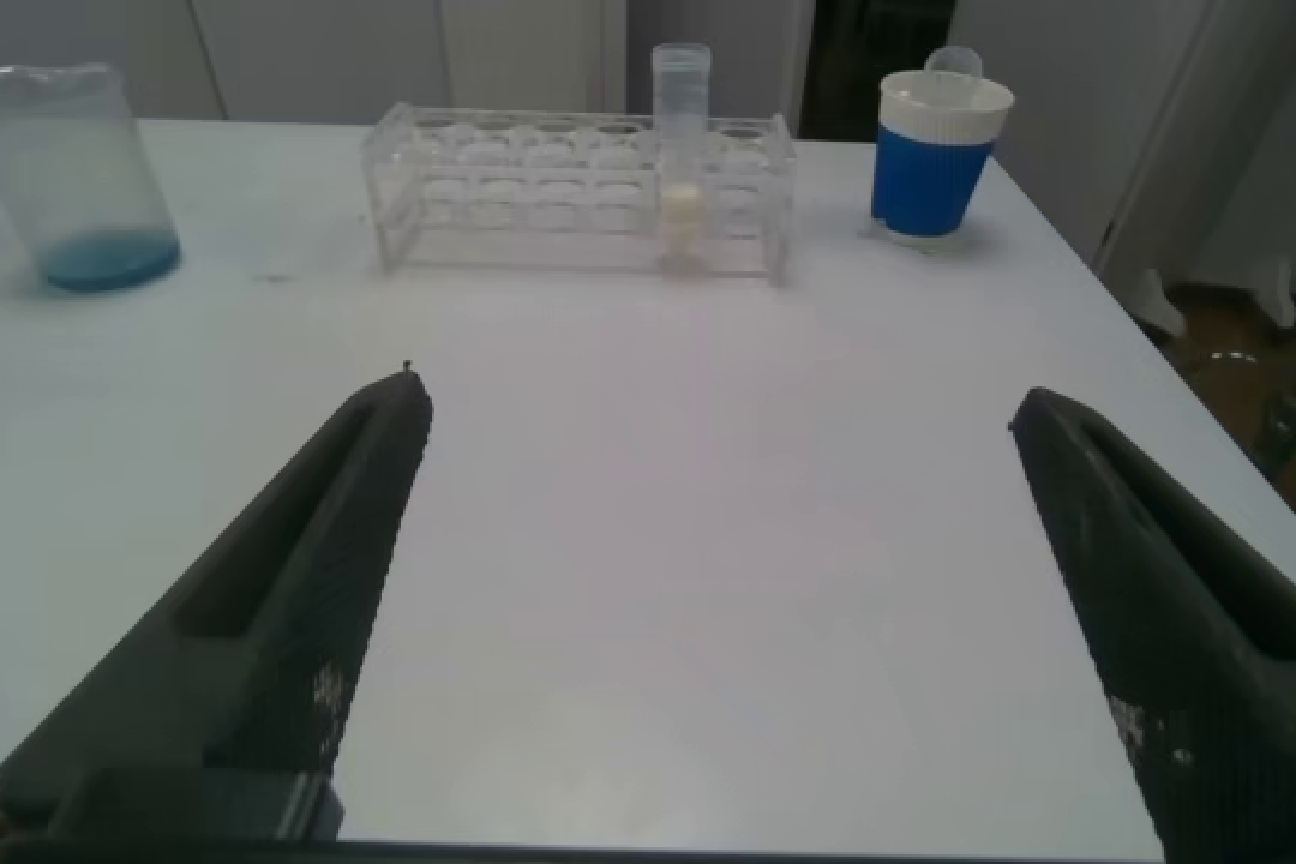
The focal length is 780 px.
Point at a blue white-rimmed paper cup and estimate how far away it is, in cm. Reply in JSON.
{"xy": [942, 106], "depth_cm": 44.8}
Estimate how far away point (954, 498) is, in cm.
32.6
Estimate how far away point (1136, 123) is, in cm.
139.3
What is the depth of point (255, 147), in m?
0.587
